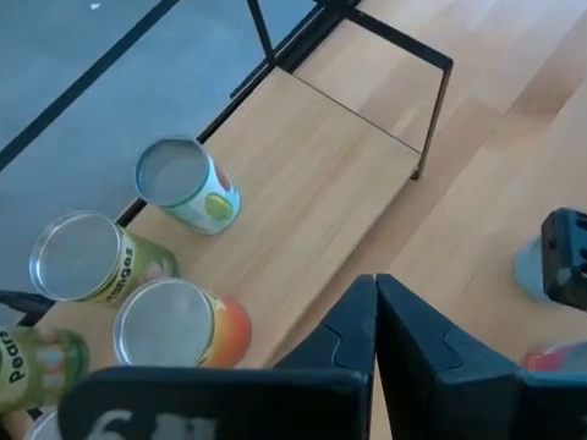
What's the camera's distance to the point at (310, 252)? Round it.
Close to 15 in.

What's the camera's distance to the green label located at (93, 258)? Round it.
Close to 12 in.

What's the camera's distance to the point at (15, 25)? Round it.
Close to 75 in.

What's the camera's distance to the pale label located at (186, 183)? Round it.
Close to 13 in.

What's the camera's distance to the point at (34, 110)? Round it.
Close to 68 in.

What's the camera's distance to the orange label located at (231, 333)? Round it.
Close to 12 in.

